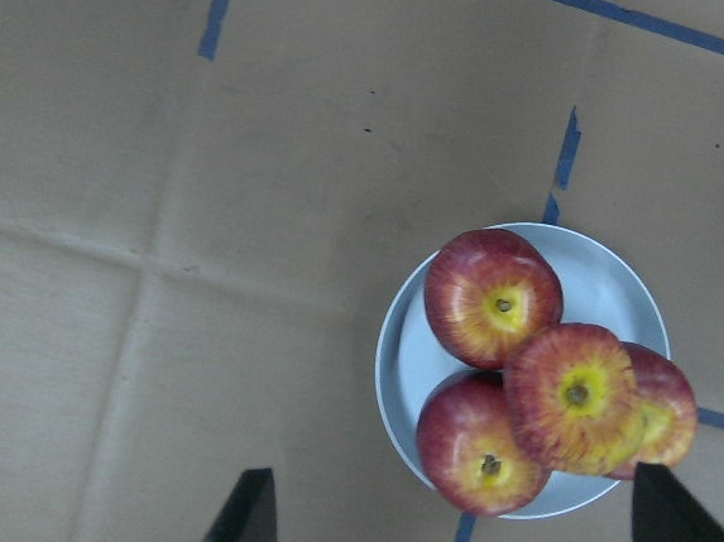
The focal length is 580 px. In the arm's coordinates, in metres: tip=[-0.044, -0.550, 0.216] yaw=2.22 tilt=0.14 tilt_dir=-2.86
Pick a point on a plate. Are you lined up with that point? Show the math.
Plate: pixel (604, 293)
Going straight down, the gripper lands at: (411, 372)
Offset right in the picture ≈ 0.124 m
Offset up in the picture ≈ 0.048 m
Picture right, in the arm's axes = (cos(yaw), sin(yaw)) = (cos(2.22), sin(2.22)) = (-0.605, 0.797)
Picture up, in the arm's axes = (-sin(yaw), cos(yaw)) = (-0.797, -0.605)
Move = offset right * picture right + offset up * picture up = 0.124 * (-0.605, 0.797) + 0.048 * (-0.797, -0.605) = (-0.113, 0.070) m
Target = tip + move = (-0.044, -0.550) + (-0.113, 0.070) = (-0.157, -0.480) m
Distance to move = sqrt((-0.113)^2 + 0.070^2) = 0.133 m
Lined up (within 0.02 m)? 0.133 >= 0.02, so no
